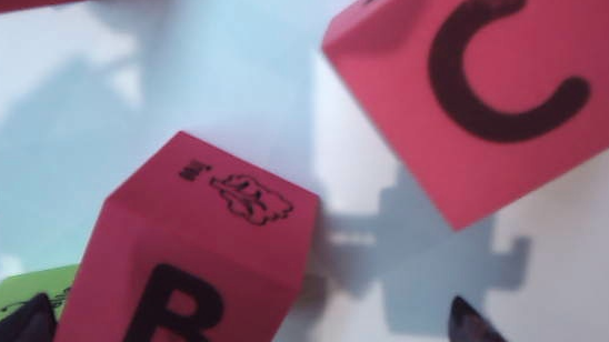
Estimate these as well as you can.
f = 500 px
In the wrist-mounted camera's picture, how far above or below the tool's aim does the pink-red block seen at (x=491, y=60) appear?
41 millimeters up

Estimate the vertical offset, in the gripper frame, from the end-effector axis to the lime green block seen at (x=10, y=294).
60 millimeters down

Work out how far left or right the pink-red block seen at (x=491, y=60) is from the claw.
46 millimeters to the right

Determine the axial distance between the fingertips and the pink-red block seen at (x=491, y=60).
24 millimeters

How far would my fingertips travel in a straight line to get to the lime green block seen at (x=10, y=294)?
122 millimeters

